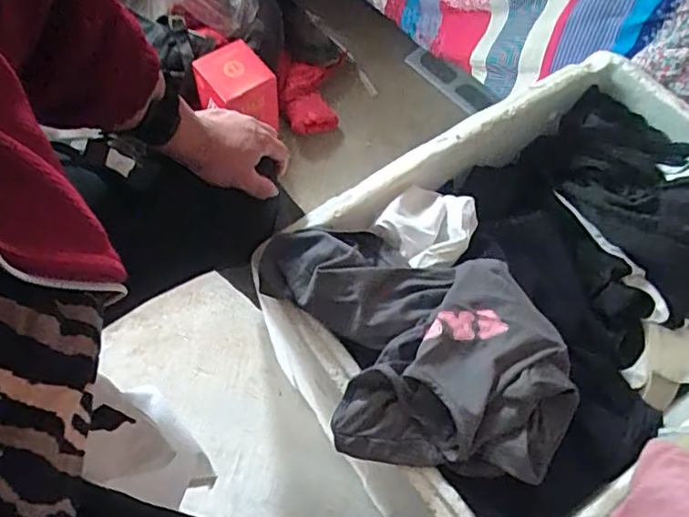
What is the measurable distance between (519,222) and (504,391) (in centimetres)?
29.4

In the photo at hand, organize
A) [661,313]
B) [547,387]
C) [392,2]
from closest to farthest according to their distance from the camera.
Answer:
1. [547,387]
2. [661,313]
3. [392,2]

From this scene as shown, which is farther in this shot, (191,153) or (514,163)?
(514,163)

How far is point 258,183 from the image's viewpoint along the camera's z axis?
67.4 cm

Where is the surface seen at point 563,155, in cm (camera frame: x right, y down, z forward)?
(32.3, -15.3, 89.4)

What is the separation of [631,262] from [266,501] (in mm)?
670

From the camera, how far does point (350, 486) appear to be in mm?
1024

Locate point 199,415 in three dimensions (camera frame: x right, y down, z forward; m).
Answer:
(-0.266, 0.288, 1.110)

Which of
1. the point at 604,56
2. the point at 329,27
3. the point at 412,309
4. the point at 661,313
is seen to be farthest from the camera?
the point at 329,27

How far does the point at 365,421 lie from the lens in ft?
1.99

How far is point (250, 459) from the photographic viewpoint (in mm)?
1071

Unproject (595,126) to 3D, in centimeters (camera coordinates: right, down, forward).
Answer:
(35.3, -18.5, 85.2)

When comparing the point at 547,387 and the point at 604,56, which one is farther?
the point at 604,56

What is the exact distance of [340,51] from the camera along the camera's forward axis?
59.14 inches

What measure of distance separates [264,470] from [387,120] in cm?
83.9

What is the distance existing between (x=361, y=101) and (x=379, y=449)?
42.37 inches

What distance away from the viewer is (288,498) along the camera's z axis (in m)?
1.03

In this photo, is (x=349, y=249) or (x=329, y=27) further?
(x=329, y=27)

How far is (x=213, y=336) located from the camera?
45.71 inches

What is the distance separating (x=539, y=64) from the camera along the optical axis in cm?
112.6

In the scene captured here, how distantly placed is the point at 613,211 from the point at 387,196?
30.3 cm

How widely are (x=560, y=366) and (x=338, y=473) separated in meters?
0.54

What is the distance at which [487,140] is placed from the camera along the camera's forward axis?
84.4 centimetres
